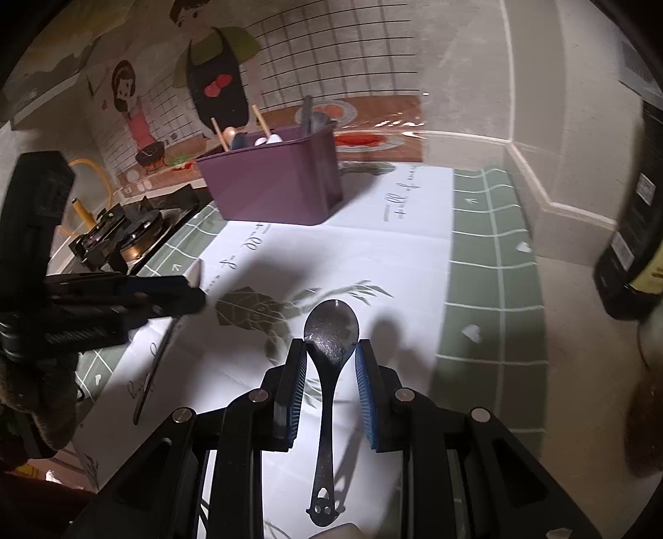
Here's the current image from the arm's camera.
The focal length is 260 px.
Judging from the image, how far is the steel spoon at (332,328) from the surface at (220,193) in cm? 28.0 cm
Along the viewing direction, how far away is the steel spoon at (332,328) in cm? 12.9 cm
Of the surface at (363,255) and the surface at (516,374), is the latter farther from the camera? nope
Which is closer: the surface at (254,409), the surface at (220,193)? the surface at (254,409)
